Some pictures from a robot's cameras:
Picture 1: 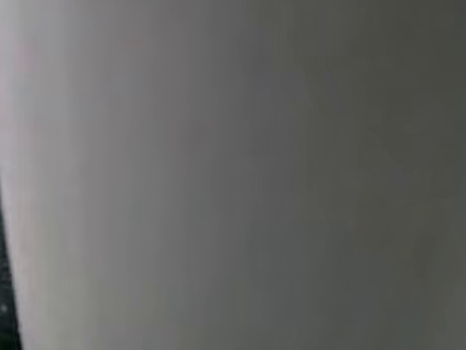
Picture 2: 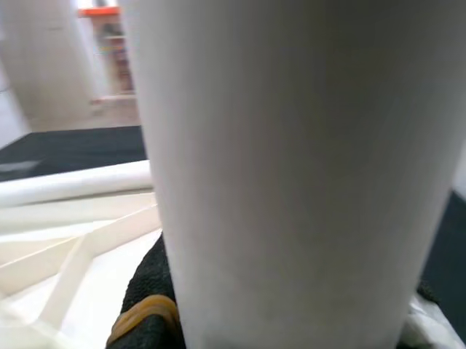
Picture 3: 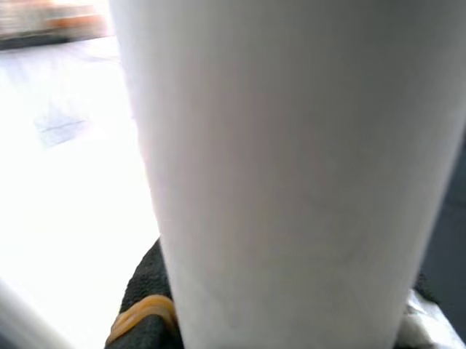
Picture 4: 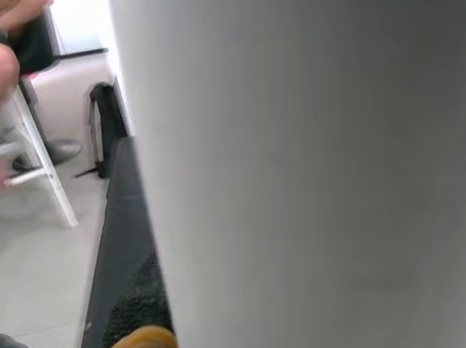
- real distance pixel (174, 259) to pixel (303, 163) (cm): 2.8
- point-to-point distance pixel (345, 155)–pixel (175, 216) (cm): 2.7
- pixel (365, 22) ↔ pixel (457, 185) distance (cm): 2.2
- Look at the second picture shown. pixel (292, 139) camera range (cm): 4.4
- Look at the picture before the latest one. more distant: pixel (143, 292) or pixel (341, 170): pixel (143, 292)
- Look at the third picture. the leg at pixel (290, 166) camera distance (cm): 4.2
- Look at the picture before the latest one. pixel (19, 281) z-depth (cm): 24.7
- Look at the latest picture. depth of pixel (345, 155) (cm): 4.6
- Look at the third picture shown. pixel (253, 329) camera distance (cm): 5.8
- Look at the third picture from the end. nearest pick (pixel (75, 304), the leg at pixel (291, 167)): leg at pixel (291, 167)
